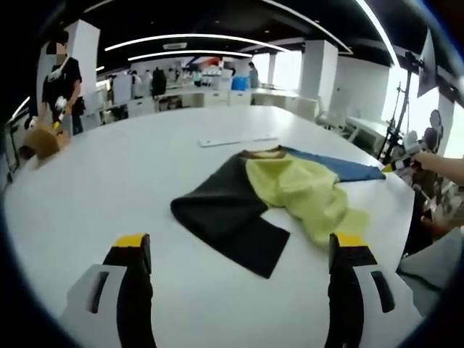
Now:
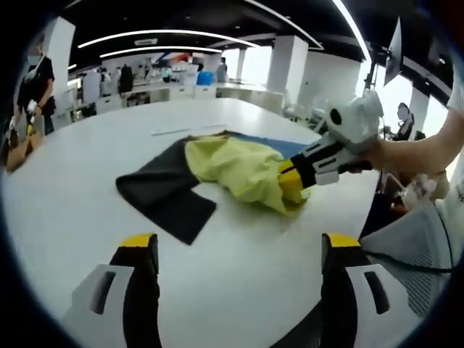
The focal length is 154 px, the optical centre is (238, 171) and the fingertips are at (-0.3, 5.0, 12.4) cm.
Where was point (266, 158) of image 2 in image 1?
[333, 183]
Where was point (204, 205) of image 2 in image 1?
[278, 235]
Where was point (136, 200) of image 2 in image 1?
[201, 229]
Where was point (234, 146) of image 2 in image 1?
[299, 167]
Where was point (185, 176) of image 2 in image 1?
[253, 201]
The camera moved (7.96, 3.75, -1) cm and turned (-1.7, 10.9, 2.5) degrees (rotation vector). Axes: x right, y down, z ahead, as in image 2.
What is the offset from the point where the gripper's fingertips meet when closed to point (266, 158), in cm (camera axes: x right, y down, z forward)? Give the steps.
In image 1: (333, 183)
Lens distortion: too large to triangulate
Estimated depth: about 29.0 cm
Right of the camera = (x - centre x) * depth / focal length = (266 - 238) * 29.0 / 154 = 5.3 cm
Down from the camera = (y - centre y) * depth / focal length = (158 - 171) * 29.0 / 154 = -2.4 cm
Offset = (right, down, depth) - fingertips = (5.3, -2.4, 29.0) - (-0.3, 5.0, 12.4) = (5.6, -7.4, 16.6) cm
If I closed now, would that point be between the fingertips? no
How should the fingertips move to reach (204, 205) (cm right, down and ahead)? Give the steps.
In image 1: (278, 235)
Lens distortion: too large to triangulate
Estimated depth: about 25.2 cm
Right of the camera: about -5.7 cm
Down from the camera: about 5.7 cm
Offset = (right, down, depth) - fingertips = (-5.7, 5.7, 25.2) - (-0.3, 5.0, 12.4) = (-5.4, 0.7, 12.8) cm
If I closed now, would that point be between the fingertips? no
